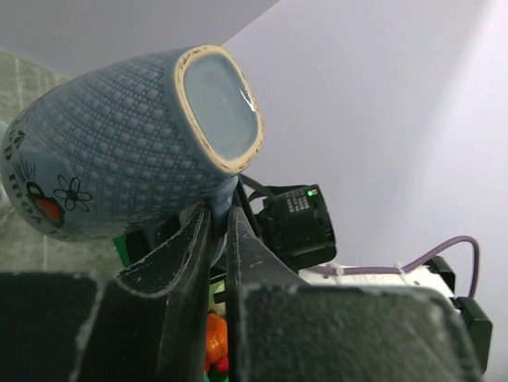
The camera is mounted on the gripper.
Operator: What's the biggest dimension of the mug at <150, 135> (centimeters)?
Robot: About 9.7 cm.
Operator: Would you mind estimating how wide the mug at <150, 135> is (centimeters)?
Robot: 5.7 cm wide.
